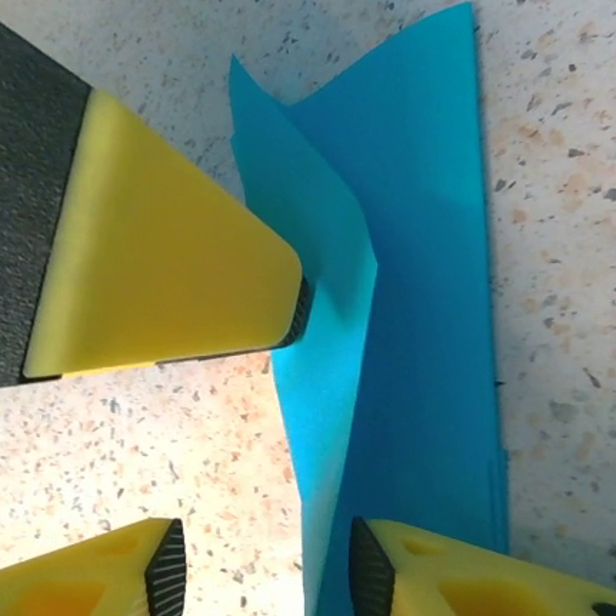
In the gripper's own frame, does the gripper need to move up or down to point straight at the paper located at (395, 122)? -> You'd move up.
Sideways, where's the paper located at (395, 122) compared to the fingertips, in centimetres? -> For the paper located at (395, 122): 3.0 cm right.
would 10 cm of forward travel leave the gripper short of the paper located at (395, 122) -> no
